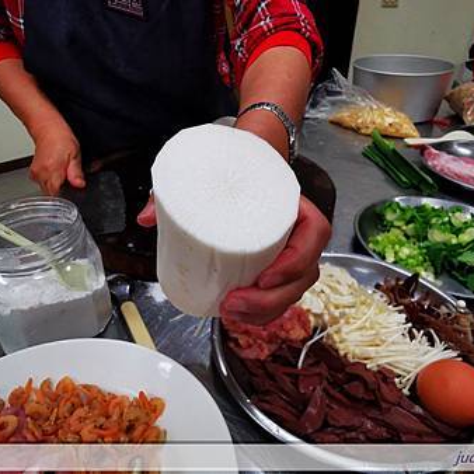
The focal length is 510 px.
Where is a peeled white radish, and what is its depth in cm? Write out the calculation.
Position in the image: (219, 213)
Endpoints: (195, 314), (237, 129)
Size in pixels = sqrt((237 - 195)^2 + (314 - 129)^2) = 190 px
Real size: about 12.0 cm
Depth = focal length * real size / size in pixels = 510 * 12.0 / 190 = 32.2 cm
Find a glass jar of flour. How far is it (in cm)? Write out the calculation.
Position in the image: (37, 278)
Endpoints: (10, 202), (63, 338)
Size in pixels = sqrt((63 - 10)^2 + (338 - 202)^2) = 146 px
Real size: about 11.8 cm
Depth = focal length * real size / size in pixels = 510 * 11.8 / 146 = 41.2 cm
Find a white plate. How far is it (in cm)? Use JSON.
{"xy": [80, 368], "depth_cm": 38.7}
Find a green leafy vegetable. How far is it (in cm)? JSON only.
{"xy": [459, 250], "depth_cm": 54.3}
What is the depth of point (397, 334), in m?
0.45
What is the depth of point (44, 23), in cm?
57.4
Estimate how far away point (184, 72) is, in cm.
63.0
